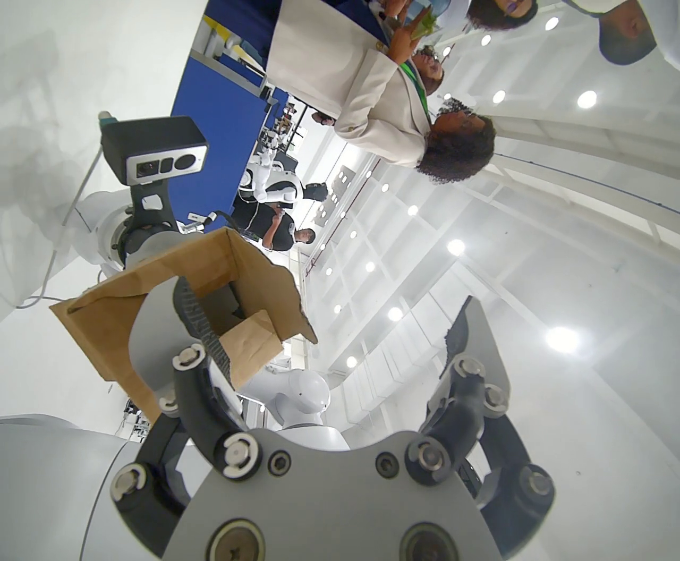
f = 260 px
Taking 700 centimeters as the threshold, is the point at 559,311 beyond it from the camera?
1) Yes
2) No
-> 2
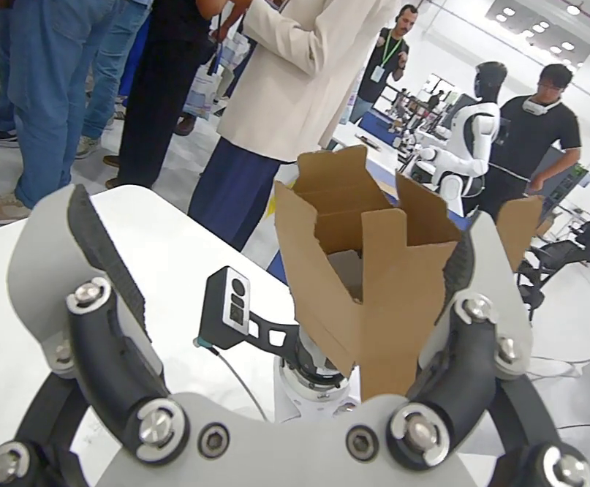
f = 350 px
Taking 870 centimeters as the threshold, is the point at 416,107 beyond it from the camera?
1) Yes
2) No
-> 2
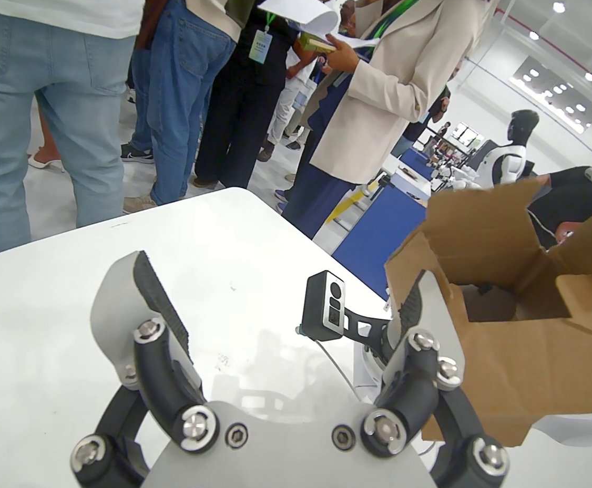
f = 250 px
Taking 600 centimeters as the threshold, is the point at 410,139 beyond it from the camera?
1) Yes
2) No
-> 2
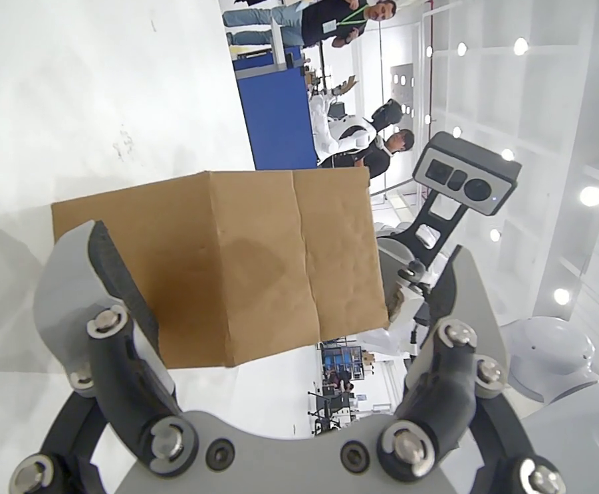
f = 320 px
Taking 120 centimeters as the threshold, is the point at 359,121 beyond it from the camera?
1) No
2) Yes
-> 2
